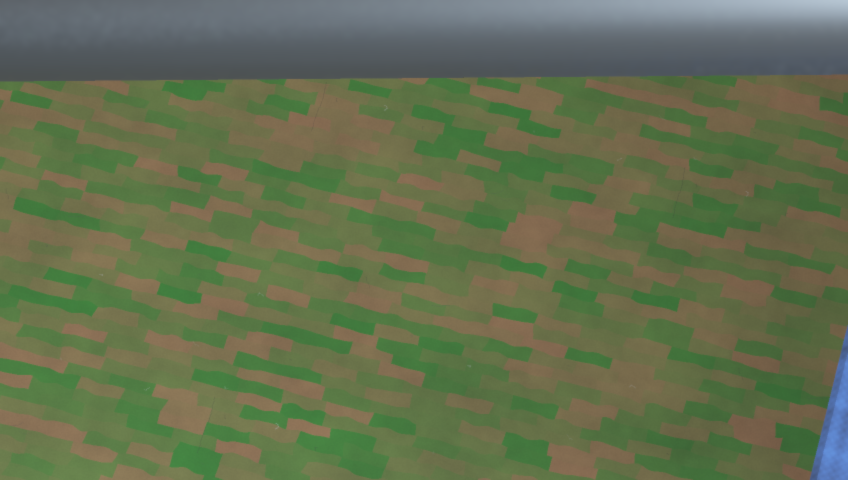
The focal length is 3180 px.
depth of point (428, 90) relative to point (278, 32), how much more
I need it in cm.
145 cm.

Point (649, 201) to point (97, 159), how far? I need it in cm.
36 cm.

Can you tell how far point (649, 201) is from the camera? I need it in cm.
206 cm.

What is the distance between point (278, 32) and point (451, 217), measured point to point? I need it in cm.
140 cm.

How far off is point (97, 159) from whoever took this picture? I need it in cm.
207 cm.

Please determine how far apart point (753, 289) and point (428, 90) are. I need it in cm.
26 cm.

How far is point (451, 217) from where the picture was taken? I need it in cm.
205 cm.

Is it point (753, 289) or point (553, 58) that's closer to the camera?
Point (553, 58).

